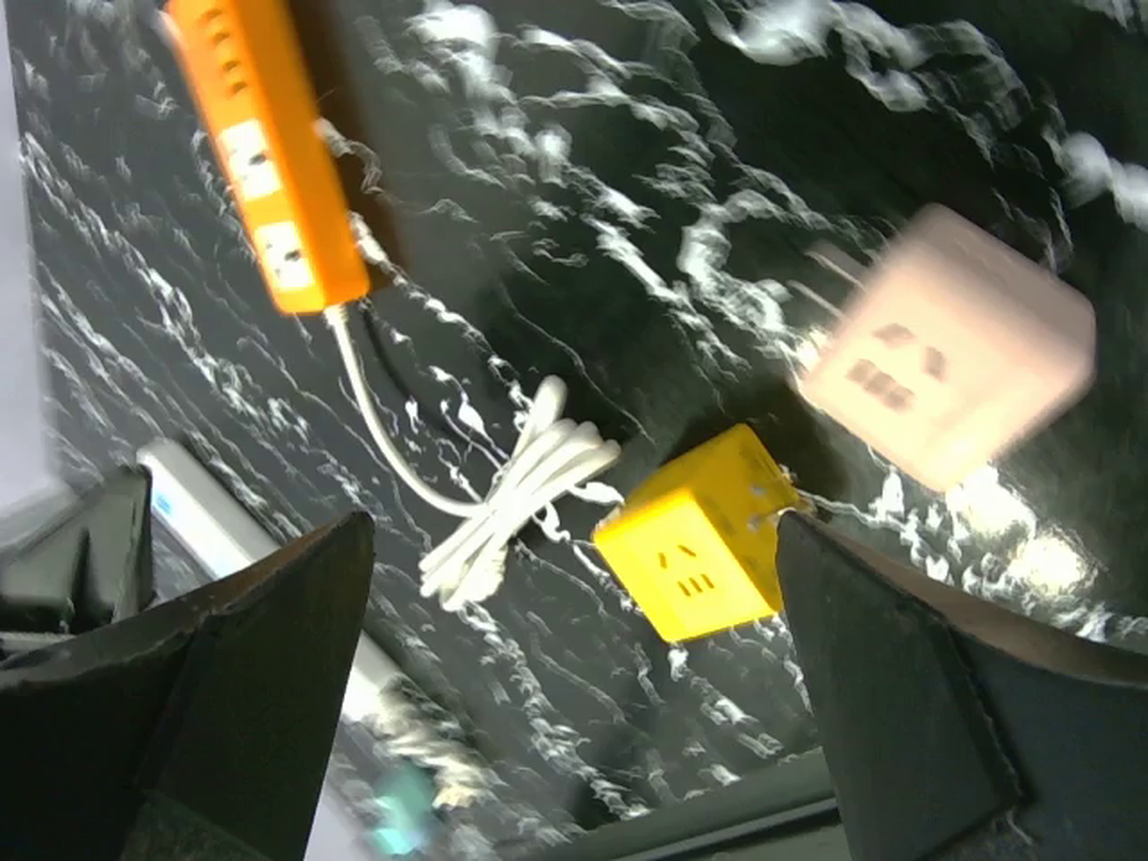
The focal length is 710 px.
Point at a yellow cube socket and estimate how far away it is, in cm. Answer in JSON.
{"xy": [691, 542], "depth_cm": 26.4}
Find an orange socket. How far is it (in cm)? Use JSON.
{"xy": [241, 58], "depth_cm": 32.8}
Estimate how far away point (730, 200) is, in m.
0.260
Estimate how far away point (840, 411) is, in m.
0.212
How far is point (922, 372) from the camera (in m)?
0.191
